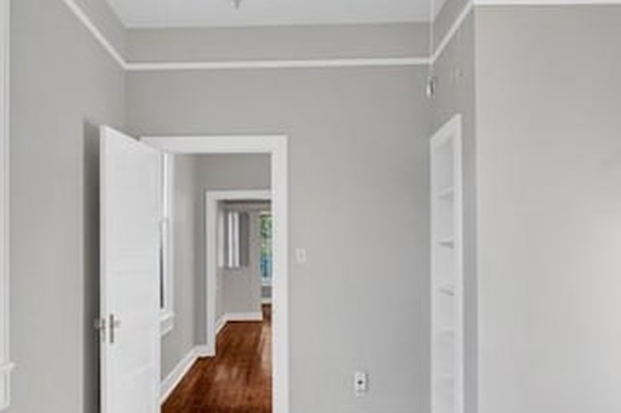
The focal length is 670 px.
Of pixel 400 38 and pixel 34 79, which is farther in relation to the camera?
pixel 400 38

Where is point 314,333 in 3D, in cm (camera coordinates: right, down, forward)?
(2, 89, 459)

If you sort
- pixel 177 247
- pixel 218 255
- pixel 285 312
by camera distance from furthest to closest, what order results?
pixel 218 255 → pixel 177 247 → pixel 285 312

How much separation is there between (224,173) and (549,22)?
5435 mm

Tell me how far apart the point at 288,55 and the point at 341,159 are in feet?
2.61

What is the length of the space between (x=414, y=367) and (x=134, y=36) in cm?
299

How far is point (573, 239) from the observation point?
3.63 m

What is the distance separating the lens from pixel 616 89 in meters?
3.72

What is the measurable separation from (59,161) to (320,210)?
1920 mm

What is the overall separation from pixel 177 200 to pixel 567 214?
445 cm

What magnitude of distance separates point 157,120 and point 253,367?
387 cm

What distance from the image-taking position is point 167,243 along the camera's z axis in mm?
6444

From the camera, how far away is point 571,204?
3.65m

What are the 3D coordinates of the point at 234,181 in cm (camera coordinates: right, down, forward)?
(-99, -31, 862)

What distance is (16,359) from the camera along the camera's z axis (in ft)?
8.59

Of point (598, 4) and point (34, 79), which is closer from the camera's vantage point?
point (34, 79)

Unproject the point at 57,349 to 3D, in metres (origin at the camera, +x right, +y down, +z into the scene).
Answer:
(-1.23, 0.69, 3.13)

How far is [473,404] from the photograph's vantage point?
3.61 m

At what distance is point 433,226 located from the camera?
4.59m

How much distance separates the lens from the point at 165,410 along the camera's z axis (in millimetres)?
5429

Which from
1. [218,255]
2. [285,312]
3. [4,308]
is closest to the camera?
[4,308]

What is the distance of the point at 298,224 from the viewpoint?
15.3 feet
